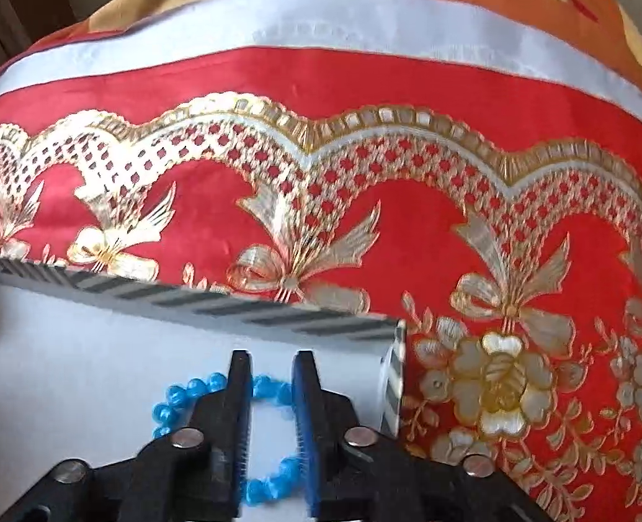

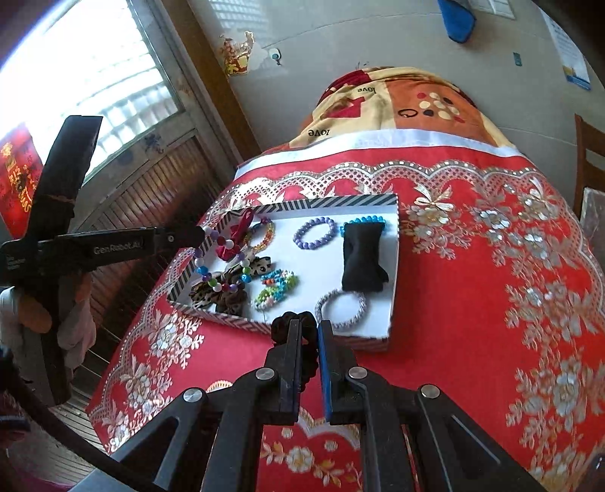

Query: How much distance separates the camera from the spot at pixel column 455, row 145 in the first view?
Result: 18.6 cm
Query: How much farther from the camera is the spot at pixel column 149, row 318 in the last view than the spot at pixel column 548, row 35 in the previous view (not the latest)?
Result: 19.0 cm
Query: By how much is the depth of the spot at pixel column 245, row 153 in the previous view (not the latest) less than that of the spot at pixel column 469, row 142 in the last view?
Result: 13.7 cm
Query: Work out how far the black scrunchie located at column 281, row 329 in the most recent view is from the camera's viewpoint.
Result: 13.3 cm
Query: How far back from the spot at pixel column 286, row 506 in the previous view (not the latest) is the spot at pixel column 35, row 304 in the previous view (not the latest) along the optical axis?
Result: 4.8 cm
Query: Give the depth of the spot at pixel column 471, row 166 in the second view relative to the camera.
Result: 31.3 cm
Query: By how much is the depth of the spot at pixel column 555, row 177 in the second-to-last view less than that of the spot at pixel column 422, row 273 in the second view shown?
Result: 7.6 cm
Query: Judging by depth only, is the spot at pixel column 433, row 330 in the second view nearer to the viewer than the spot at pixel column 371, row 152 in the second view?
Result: yep
